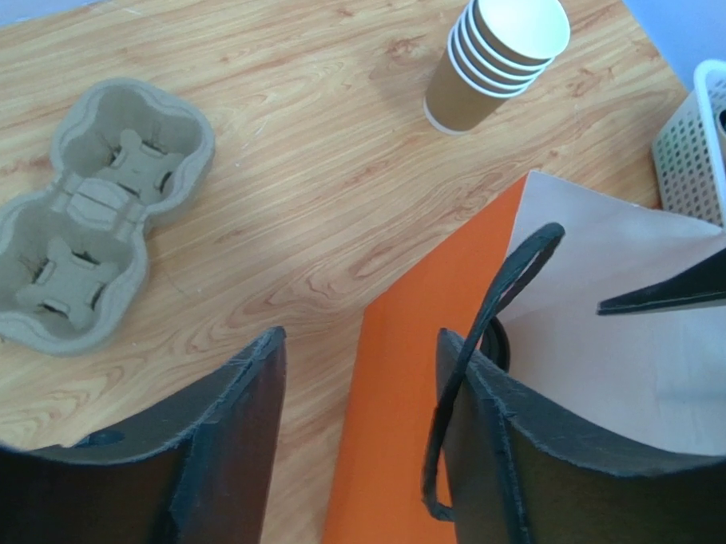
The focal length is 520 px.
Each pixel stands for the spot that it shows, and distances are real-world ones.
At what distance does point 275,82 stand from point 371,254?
198 millimetres

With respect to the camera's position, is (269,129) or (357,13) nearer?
(269,129)

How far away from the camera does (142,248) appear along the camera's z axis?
369 mm

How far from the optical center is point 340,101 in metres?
0.53

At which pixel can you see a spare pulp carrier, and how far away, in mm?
(78, 243), 385 mm

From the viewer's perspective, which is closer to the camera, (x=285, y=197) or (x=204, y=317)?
(x=204, y=317)

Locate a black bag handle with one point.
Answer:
(498, 297)

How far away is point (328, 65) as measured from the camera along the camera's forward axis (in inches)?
21.19

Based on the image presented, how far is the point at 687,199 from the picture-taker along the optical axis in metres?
0.56

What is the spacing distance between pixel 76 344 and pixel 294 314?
6.76 inches

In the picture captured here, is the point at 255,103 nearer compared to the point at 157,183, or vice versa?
the point at 157,183

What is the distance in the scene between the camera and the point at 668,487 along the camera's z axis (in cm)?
4.1

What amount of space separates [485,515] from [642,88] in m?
0.73

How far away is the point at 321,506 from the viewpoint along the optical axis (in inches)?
16.27

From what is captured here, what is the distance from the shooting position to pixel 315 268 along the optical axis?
0.47m

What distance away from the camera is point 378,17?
1.892 feet

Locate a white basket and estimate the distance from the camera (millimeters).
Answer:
(690, 141), 551 millimeters

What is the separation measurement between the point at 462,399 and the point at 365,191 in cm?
41.4

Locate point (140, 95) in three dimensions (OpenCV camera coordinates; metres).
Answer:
(-0.174, -0.138, 0.405)

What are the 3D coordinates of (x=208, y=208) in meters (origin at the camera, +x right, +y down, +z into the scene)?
(-0.137, -0.056, 0.458)
